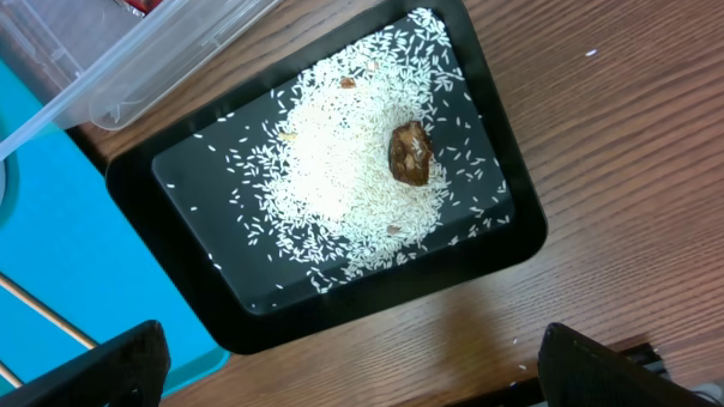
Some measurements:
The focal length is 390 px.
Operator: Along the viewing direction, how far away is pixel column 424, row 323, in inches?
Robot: Approximately 13.4 in.
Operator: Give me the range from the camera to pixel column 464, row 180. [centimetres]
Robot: Pixel column 464, row 180 sits about 28.8 cm away.
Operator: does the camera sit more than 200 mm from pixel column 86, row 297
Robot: Yes.
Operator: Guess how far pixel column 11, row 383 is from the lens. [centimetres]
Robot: 41.7 cm from the camera.
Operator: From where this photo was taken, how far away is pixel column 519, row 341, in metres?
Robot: Maybe 0.339 m.
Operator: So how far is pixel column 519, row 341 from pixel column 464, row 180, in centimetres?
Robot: Somewhere around 15.8 cm.
